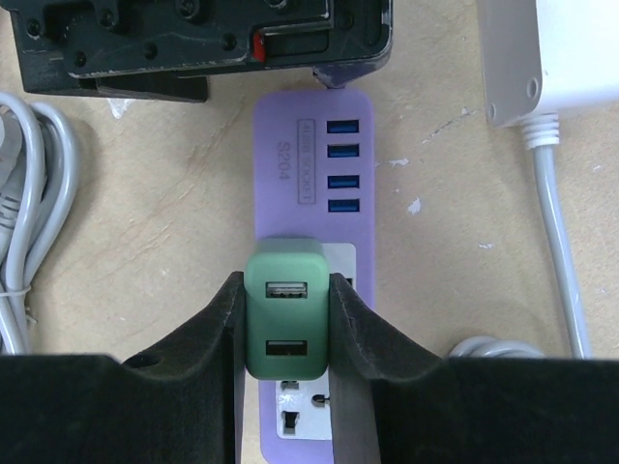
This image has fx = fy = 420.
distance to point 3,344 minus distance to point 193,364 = 13.0 centimeters
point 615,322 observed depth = 19.5 centimeters
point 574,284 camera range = 17.7 centimeters
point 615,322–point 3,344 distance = 29.3 centimeters
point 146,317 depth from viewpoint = 20.8 centimeters
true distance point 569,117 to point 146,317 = 22.0 centimeters
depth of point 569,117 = 19.1 centimeters
